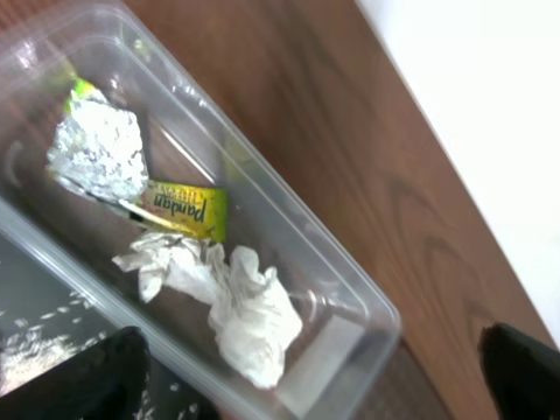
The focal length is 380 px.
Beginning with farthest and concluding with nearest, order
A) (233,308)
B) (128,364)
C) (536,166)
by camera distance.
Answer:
1. (536,166)
2. (233,308)
3. (128,364)

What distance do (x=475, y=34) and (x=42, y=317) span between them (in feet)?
1.452

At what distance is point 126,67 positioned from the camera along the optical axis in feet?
1.008

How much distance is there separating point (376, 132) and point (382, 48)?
103 mm

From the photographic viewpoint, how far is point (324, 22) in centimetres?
40.8

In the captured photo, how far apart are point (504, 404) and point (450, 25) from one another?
38.4 centimetres

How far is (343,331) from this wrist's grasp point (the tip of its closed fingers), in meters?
0.266

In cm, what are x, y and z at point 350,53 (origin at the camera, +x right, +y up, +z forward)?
(8.0, 17.7, 42.0)

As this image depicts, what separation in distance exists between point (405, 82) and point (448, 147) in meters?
0.099

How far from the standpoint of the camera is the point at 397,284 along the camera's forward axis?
1.410ft

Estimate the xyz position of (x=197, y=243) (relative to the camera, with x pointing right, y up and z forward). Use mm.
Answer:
(-62, -25, 297)

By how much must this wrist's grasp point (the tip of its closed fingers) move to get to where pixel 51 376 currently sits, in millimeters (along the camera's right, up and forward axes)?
(-50, 3, -21)

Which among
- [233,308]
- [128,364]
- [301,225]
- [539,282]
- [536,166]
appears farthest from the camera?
[539,282]

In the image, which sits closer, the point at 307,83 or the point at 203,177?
the point at 203,177

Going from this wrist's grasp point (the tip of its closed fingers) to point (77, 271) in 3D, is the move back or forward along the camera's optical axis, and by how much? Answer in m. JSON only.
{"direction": "forward", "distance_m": 0.137}

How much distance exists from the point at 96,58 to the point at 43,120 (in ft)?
0.199

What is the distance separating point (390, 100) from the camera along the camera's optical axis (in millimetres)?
440

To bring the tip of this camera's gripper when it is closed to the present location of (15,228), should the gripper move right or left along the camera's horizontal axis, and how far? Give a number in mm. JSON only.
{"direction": "left", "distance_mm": 144}

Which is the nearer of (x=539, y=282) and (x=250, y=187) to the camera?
(x=250, y=187)

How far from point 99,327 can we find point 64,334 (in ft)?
0.076

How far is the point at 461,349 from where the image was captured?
46.8 centimetres

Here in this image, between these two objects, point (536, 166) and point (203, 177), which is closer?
point (203, 177)

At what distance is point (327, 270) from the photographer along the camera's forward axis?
32.2cm

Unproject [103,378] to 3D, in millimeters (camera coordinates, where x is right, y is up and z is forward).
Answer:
(-37, -36, 83)

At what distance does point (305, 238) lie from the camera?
0.303 metres

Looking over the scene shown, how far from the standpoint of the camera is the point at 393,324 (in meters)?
0.299

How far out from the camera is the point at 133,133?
30.0cm
